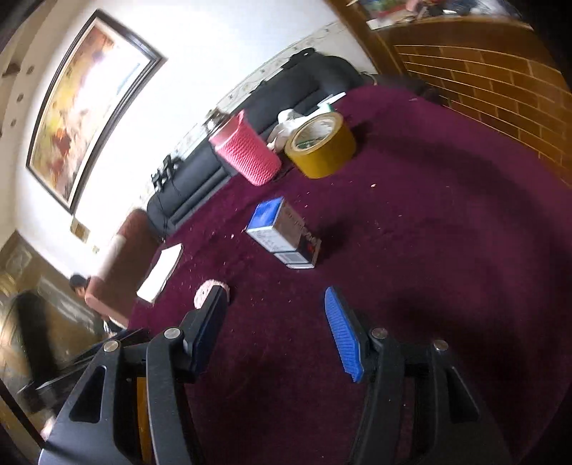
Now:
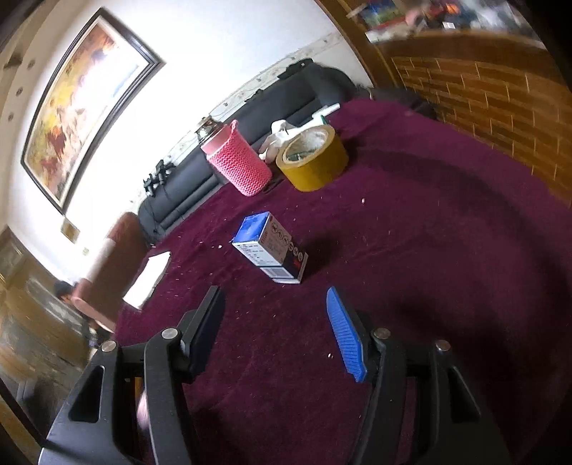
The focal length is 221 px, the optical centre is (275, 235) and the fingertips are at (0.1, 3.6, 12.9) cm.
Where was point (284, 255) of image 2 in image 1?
[298, 240]
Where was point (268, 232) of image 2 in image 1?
[282, 217]
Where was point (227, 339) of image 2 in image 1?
[243, 326]
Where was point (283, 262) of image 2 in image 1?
[297, 247]
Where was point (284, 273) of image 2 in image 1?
[298, 258]
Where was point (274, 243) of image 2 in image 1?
[287, 228]
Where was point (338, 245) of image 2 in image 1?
[351, 229]
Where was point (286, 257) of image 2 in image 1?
[299, 242]
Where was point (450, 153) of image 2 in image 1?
[458, 139]
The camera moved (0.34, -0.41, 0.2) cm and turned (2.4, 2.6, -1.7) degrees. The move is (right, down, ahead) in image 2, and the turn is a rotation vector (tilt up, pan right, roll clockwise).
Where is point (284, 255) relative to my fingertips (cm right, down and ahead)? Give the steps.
Match in image 1: (298, 240)
Lens distortion: small
Corrected for the turn = (298, 240) rotated by (-2.4, -2.6, 1.7) degrees = (288, 250)
Parallax in y = 250 - 255 = -5 px, too small to triangulate
Depth by eye: about 21.2 cm
Right of the camera = (x - centre x) * depth / focal length = (284 - 275) * 21.2 / 221 = 0.9 cm
Down from the camera = (y - centre y) * depth / focal length = (255 - 235) * 21.2 / 221 = 1.9 cm
Offset = (right, down, depth) - fingertips = (0.9, 1.9, 21.2) - (0.1, 3.6, 12.9) = (0.8, -1.7, 8.3) cm
Between the fingers? no
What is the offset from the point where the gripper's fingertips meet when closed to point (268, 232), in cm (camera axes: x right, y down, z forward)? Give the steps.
Match in image 1: (282, 217)
Lens distortion: small
Corrected for the turn = (282, 217) rotated by (-2.4, -2.6, 1.7) degrees = (272, 226)
Parallax in y = 226 - 232 = -6 px, too small to triangulate
Depth by eye: about 19.7 cm
Right of the camera = (x - centre x) * depth / focal length = (268 - 275) * 19.7 / 221 = -0.6 cm
Down from the camera = (y - centre y) * depth / focal length = (232 - 235) * 19.7 / 221 = -0.3 cm
Offset = (right, down, depth) - fingertips = (-0.6, -0.3, 19.7) - (0.1, 3.6, 12.9) = (-0.7, -3.9, 6.8) cm
Between the fingers? no
